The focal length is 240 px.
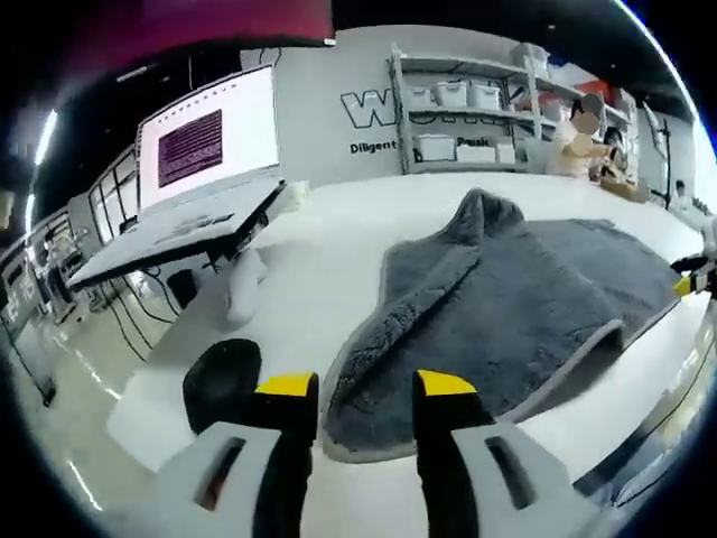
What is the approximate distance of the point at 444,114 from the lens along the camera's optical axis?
252.8 centimetres

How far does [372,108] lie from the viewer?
8.502 ft

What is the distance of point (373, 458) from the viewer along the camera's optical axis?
0.111 meters

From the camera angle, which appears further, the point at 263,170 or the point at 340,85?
the point at 340,85

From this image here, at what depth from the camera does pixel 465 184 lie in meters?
0.792

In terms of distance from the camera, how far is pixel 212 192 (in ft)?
1.142

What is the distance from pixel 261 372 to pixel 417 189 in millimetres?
725

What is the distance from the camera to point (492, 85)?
2142mm

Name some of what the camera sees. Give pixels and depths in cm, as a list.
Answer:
- lit monitor [207,140]: 32.2 cm
- white table [325,258]: 37.2 cm
- grey plush towel [504,297]: 22.4 cm

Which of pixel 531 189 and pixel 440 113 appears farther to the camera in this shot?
pixel 440 113

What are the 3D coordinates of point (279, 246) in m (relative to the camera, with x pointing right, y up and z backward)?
(-0.169, 0.048, -0.456)

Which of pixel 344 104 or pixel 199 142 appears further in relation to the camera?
pixel 344 104

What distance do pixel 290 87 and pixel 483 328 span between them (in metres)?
3.498

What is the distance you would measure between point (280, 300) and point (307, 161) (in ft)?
10.070

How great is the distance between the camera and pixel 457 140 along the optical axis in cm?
276.3

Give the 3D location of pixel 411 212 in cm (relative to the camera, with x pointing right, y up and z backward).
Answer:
(11.2, 13.3, -53.1)

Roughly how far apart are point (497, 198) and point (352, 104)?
10.048ft

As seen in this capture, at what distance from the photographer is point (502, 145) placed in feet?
7.712
